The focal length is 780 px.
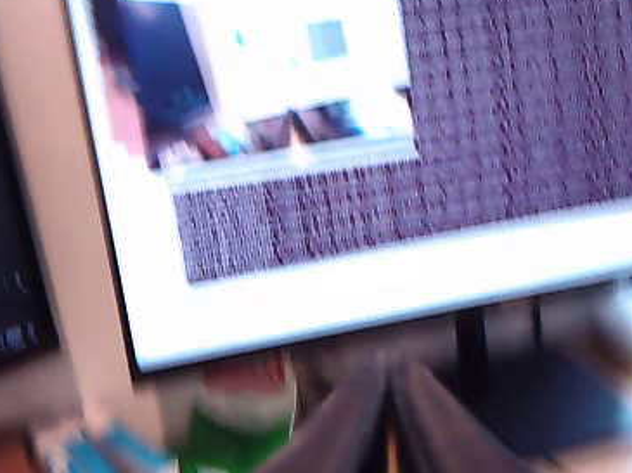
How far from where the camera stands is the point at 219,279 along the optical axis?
1.733 ft

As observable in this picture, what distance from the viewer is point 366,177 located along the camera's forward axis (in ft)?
1.76

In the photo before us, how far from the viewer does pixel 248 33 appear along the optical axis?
20.21 inches

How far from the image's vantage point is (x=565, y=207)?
0.57 metres

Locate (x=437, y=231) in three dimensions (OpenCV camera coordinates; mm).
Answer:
(86, -4, 551)

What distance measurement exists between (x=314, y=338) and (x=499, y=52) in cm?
24.0

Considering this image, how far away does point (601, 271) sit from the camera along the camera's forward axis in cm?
57.7

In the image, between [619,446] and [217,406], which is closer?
[619,446]

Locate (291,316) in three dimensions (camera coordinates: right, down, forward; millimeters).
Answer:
(-16, 55, 540)

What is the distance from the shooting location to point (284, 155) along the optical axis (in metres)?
0.53

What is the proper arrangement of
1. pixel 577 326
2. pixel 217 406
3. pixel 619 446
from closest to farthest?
pixel 619 446 → pixel 217 406 → pixel 577 326

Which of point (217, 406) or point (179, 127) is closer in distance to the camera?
point (179, 127)

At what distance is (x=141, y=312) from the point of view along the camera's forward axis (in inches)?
20.56

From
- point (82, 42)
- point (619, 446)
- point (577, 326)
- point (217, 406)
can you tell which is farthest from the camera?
point (577, 326)

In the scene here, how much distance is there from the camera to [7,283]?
54.4 centimetres

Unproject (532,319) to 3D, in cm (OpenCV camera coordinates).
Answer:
(21.1, 8.1, 75.2)

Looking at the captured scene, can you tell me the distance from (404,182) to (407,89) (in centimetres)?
6.5

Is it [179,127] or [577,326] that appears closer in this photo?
[179,127]

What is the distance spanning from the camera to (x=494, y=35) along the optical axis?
54.2cm

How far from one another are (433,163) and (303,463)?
46.5 cm

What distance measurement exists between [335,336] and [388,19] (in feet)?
0.73

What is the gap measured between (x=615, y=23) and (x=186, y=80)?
0.31 meters
